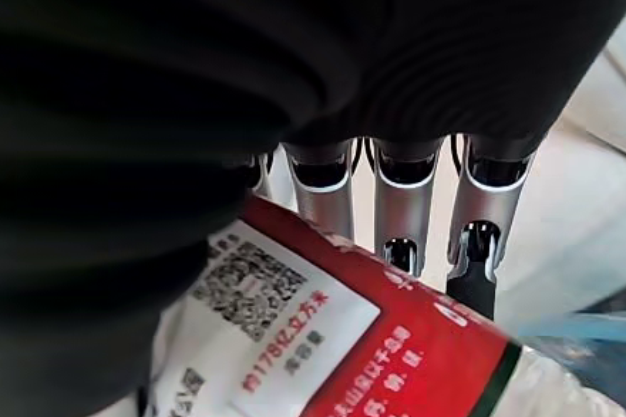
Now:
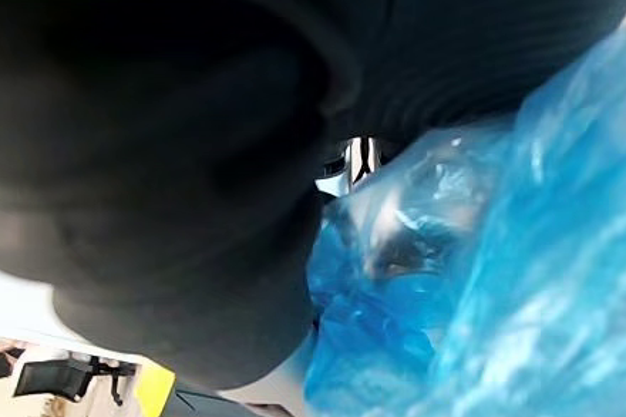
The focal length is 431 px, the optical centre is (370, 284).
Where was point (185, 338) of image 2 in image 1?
on the gripper
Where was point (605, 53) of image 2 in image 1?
moved
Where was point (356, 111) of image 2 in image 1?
on the gripper
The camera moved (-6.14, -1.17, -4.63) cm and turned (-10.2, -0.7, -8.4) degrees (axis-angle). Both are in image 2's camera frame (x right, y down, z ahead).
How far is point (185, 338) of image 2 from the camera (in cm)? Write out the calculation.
In image 1: it moves with the camera, so can't triangulate
Estimated depth ≈ 7.5 cm
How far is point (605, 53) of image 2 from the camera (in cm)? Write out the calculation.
In image 1: it moved, so can't triangulate
Estimated depth ≈ 5.2 cm
